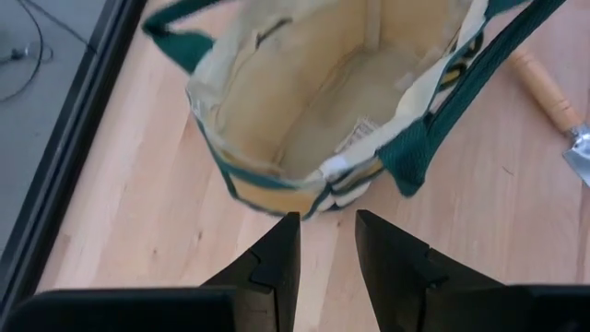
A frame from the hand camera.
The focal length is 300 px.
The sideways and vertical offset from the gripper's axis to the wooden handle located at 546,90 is 0.20 meters to the right and 0.03 meters up.
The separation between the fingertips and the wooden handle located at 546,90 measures 0.26 meters.
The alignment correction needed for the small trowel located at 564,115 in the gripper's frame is 0.21 meters to the right and 0.01 meters up.
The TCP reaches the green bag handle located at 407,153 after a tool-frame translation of 0.04 meters to the right, 0.01 meters up and 0.04 meters forward.
